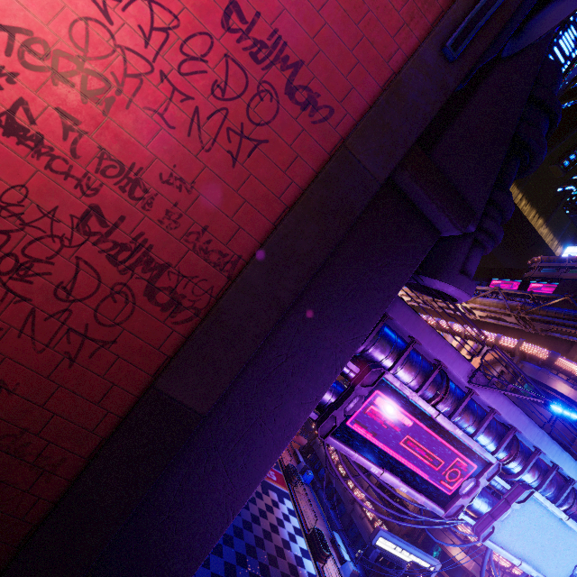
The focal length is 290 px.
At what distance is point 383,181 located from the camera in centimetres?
645

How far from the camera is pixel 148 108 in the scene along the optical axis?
5.36 m

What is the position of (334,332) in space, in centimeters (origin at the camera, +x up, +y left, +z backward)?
(-118, -126, -781)

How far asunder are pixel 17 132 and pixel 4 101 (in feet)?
1.66

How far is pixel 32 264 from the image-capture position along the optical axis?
513 centimetres

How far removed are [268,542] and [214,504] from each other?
17.7 m

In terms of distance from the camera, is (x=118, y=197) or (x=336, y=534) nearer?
(x=118, y=197)

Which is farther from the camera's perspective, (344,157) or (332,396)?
(332,396)

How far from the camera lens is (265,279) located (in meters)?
5.95

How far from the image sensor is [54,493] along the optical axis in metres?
5.59

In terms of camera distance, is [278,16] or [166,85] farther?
[278,16]

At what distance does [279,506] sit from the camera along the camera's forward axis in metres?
24.9

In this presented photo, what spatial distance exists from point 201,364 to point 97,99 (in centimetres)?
520

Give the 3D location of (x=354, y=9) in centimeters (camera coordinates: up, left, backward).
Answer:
(600, -142, -620)

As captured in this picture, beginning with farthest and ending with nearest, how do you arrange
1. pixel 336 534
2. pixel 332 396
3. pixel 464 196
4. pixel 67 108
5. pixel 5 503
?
pixel 336 534 > pixel 332 396 > pixel 464 196 > pixel 5 503 > pixel 67 108

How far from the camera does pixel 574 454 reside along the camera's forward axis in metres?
20.0

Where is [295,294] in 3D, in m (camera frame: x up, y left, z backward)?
(-0.13, -0.14, -6.16)

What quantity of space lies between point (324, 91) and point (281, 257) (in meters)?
3.71

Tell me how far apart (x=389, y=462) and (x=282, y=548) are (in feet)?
54.5

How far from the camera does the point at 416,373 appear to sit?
10445 millimetres

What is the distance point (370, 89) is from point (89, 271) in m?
7.03

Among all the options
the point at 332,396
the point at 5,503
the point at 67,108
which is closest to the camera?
the point at 67,108

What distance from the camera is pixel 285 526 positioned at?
75.6 ft
